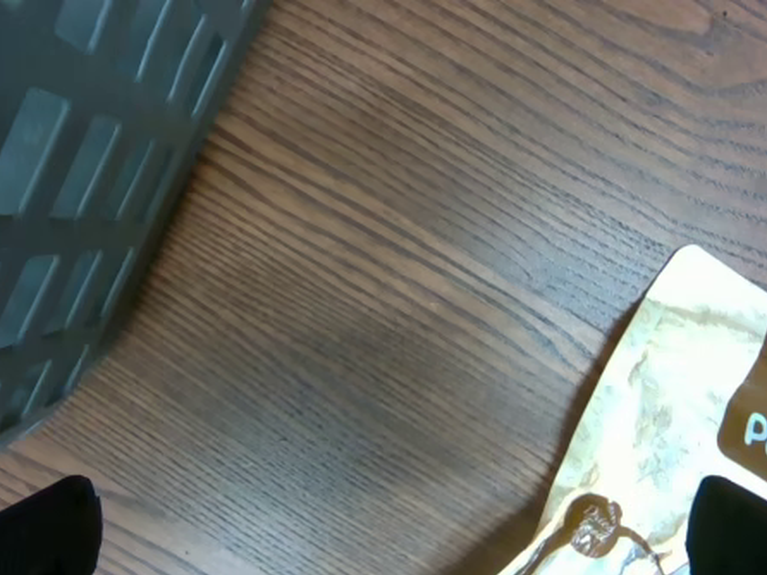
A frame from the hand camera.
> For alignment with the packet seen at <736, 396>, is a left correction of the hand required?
No
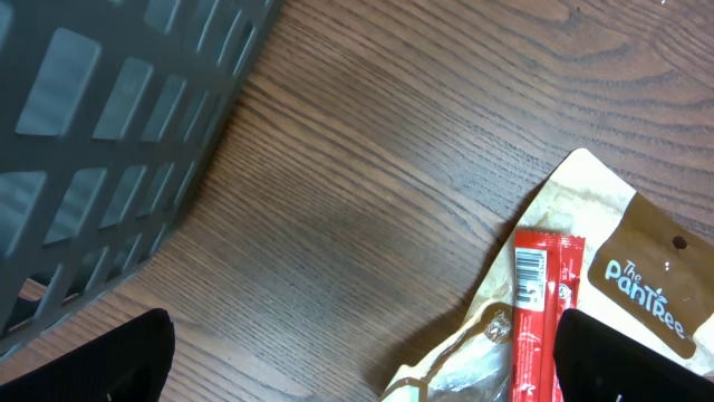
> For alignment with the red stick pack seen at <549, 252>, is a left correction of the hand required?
No
